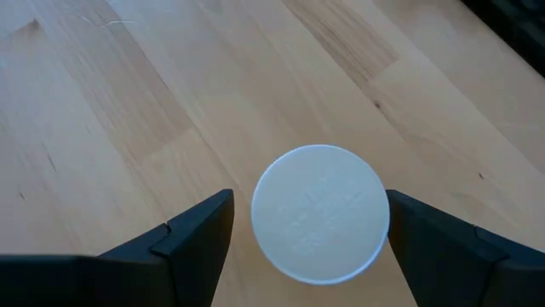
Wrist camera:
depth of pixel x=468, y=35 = 17.9 cm
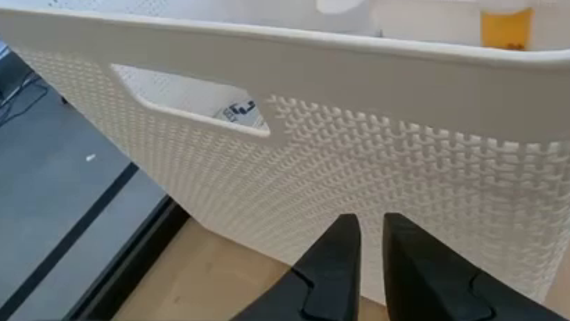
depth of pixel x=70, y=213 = 180.4 cm
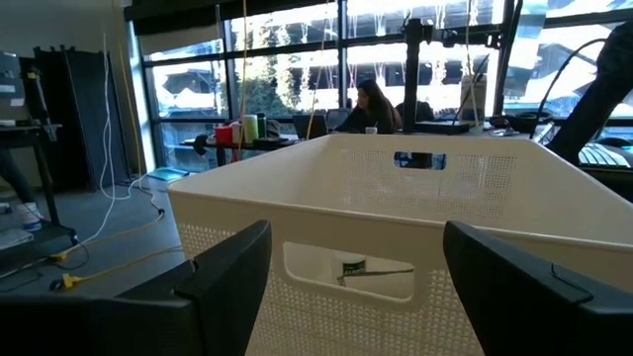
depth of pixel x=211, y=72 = 400.9 cm
